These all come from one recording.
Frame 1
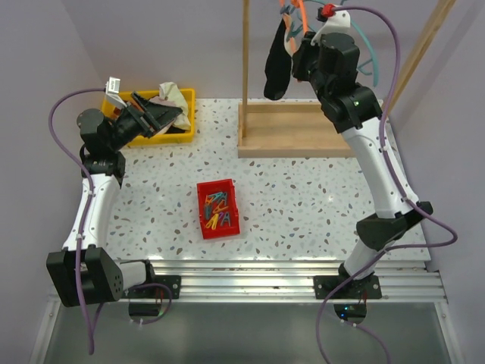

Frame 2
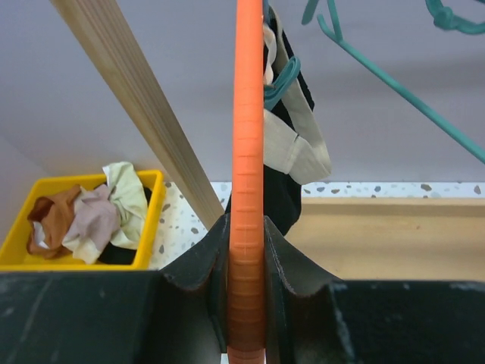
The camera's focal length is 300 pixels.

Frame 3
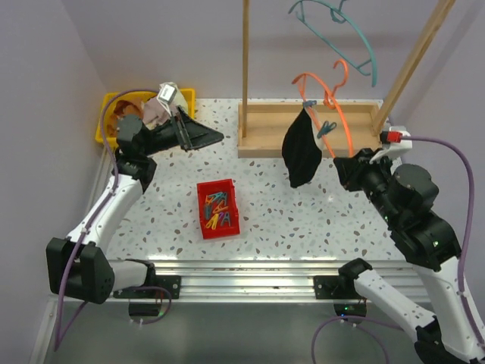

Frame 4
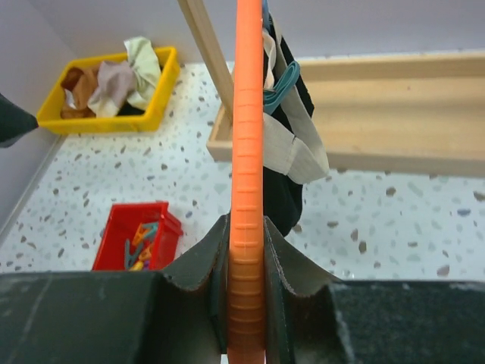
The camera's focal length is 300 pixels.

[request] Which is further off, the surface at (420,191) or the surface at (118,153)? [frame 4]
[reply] surface at (118,153)
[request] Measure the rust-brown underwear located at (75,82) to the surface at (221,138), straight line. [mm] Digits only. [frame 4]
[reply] 497
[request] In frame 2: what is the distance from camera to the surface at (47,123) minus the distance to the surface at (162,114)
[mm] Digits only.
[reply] 354
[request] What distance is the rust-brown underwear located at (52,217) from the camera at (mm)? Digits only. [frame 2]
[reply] 695
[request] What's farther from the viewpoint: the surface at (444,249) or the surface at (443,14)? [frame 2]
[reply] surface at (444,249)
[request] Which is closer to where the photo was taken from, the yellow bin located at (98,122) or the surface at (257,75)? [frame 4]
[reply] surface at (257,75)
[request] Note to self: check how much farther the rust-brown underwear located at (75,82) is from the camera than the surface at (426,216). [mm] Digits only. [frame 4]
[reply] 336
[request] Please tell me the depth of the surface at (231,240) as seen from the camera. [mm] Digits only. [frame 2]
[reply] 103
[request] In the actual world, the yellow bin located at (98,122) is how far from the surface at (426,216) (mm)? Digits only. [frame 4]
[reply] 740
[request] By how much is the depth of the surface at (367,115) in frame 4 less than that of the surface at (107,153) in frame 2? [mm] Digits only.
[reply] 122
